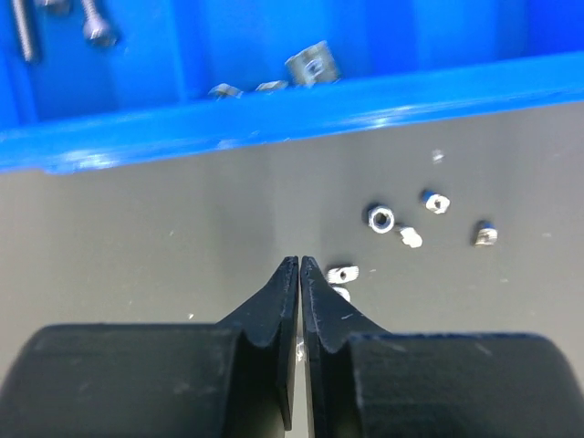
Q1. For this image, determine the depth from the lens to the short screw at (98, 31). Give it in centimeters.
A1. ~15.6 cm

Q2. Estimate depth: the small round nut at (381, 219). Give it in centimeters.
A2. ~19.0 cm

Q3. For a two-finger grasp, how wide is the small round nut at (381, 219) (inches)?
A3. ~0.6 in

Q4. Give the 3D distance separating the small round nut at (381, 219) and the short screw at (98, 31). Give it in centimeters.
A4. ~16.1 cm

